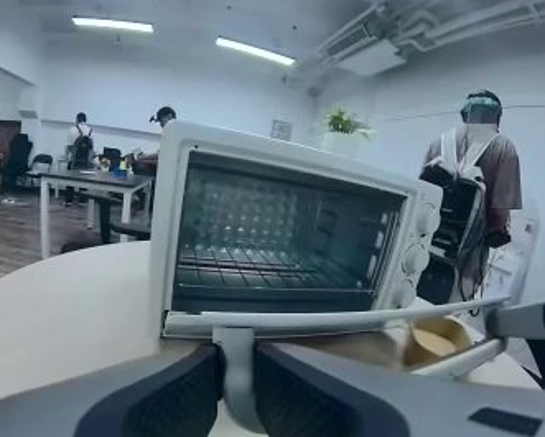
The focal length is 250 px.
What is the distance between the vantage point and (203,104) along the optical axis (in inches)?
167.33

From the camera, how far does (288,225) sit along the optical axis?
0.573m

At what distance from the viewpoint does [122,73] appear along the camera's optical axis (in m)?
3.558

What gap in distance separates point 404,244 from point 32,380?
505 millimetres

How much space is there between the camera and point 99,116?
3.611 m

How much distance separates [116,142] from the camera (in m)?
3.854

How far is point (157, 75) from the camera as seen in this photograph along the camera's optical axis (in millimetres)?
3801

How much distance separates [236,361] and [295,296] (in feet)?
1.038

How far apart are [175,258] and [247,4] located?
4046 millimetres

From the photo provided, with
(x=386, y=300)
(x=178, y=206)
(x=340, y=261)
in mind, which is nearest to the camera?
(x=178, y=206)

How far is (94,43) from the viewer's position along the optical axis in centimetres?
319.4

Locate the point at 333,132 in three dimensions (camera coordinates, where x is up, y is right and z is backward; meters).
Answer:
(0.131, 0.095, -0.376)

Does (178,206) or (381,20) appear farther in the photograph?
(381,20)

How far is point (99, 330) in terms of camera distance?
0.870 ft

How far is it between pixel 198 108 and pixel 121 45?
6.073ft

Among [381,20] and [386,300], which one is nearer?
[386,300]

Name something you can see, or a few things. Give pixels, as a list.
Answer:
- bar (341, 317)

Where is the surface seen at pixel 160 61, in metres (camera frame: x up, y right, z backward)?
(2.847, -1.904, -3.752)
